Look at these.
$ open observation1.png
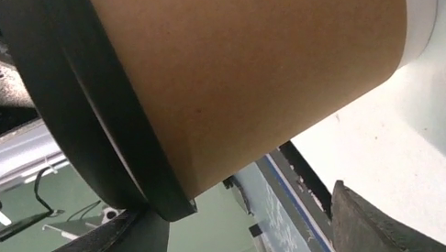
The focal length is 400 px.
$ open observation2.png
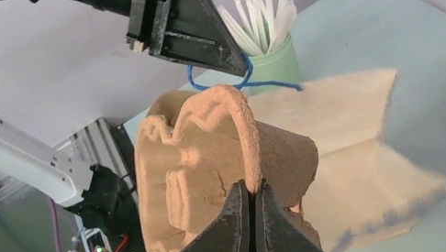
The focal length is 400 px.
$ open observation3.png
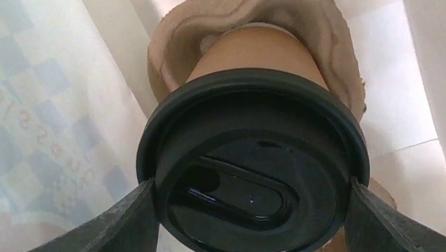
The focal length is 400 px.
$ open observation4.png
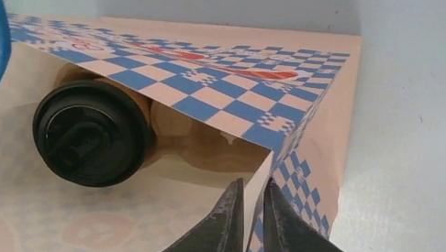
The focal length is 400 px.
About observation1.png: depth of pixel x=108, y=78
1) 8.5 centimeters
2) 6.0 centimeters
1)
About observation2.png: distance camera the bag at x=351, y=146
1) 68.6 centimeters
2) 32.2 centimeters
1)
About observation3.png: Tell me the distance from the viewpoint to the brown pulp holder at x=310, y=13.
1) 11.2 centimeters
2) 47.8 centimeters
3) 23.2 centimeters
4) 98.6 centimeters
3)
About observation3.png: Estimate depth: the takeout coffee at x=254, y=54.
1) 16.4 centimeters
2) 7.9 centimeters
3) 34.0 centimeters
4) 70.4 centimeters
1)
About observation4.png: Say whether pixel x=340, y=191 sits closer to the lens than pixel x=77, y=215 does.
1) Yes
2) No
2)
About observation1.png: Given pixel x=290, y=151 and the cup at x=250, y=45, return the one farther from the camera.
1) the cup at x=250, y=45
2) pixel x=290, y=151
2)
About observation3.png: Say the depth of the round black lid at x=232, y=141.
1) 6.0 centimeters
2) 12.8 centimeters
2)
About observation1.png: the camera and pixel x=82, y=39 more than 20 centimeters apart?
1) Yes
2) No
2)
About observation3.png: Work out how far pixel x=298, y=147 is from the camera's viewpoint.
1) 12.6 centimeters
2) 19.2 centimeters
1)
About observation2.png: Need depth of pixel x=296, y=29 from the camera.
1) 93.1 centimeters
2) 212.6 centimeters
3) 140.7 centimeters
1)
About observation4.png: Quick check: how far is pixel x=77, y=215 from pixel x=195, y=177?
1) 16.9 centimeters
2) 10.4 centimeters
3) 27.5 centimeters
2)
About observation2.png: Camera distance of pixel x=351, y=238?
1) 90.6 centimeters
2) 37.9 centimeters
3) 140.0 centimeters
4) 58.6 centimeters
4)
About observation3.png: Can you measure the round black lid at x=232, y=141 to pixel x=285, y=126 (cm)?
1.8 centimeters
